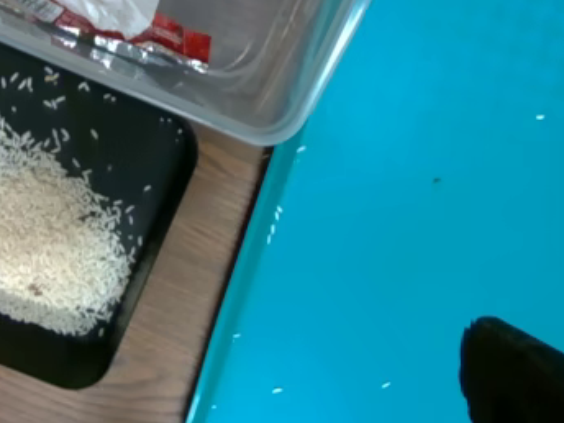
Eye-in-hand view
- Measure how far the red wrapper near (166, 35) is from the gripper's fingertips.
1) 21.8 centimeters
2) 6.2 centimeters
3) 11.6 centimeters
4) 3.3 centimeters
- 1
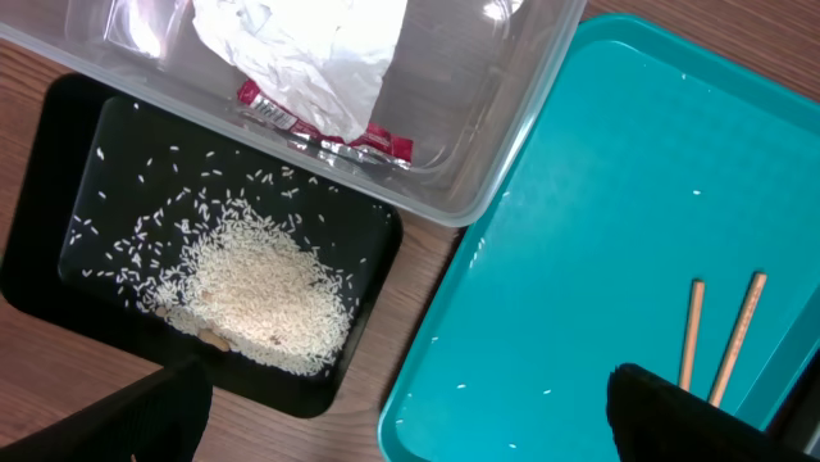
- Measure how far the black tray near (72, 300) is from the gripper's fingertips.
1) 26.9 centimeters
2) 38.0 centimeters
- 2
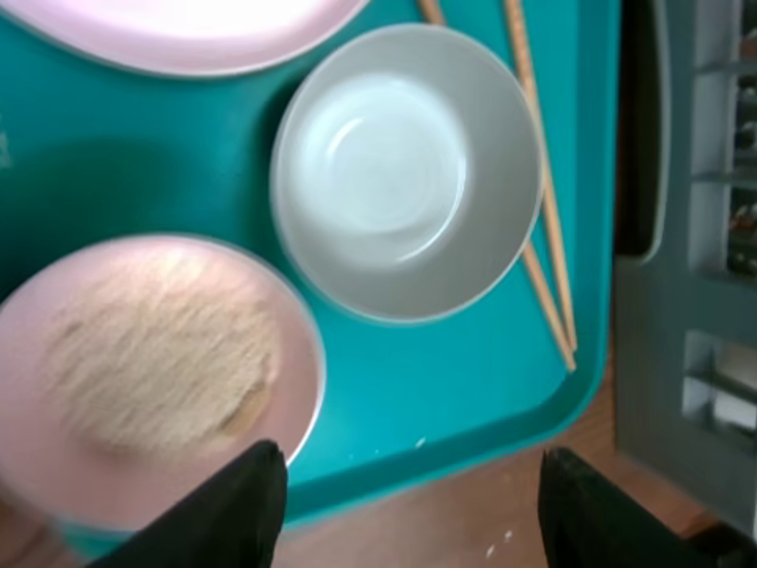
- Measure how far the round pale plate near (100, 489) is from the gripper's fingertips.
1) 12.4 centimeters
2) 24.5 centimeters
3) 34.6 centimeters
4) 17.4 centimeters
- 4
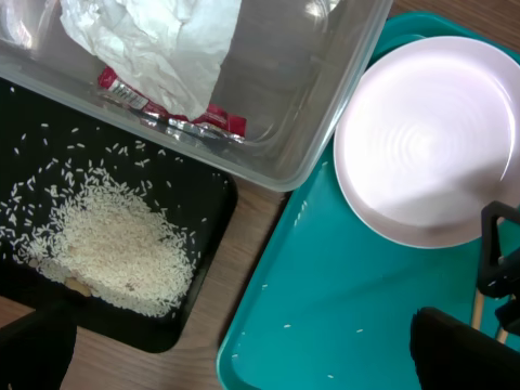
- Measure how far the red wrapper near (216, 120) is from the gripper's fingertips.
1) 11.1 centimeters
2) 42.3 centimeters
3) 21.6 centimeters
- 3
